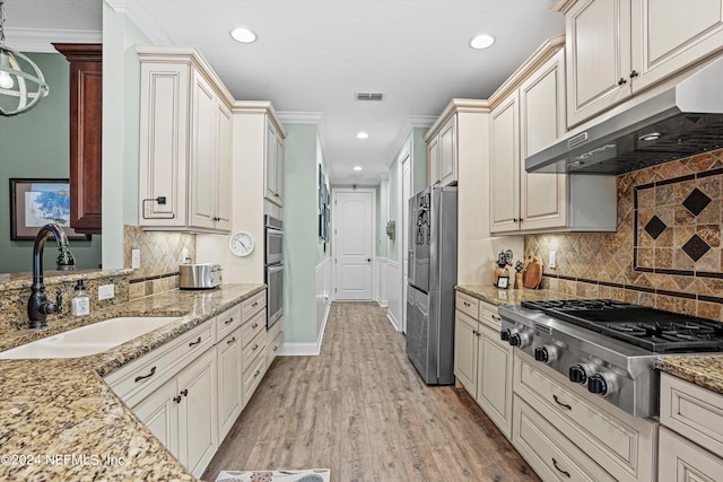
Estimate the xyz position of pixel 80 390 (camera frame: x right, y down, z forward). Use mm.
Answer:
(-655, 348, 849)

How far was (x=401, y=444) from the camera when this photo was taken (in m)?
2.24

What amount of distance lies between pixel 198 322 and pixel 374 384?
6.21 feet

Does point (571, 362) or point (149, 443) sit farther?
point (571, 362)

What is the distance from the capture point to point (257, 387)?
9.86 ft

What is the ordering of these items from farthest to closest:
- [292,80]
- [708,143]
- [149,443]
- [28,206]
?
[292,80] → [28,206] → [708,143] → [149,443]

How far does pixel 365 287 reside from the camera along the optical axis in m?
7.85

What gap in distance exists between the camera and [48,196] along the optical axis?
2631 millimetres

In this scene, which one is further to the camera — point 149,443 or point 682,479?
point 682,479

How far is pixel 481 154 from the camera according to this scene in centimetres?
317

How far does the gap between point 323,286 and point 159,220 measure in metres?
2.89

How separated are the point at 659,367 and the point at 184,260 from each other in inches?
119

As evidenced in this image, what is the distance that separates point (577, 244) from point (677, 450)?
5.20 feet

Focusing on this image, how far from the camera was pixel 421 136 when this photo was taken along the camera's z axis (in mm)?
4227

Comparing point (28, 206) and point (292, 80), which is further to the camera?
point (292, 80)

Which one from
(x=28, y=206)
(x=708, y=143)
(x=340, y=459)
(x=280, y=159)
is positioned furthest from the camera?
(x=280, y=159)

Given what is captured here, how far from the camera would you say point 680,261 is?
1705 millimetres

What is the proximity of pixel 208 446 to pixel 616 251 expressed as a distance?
8.15 ft

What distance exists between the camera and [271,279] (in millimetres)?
3336

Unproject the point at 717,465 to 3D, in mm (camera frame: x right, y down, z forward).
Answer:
(944, 596, 964)

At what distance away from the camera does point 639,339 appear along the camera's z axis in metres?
1.26

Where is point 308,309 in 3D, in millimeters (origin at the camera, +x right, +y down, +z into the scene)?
(-569, 747, 3943)

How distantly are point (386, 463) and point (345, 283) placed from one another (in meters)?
5.80
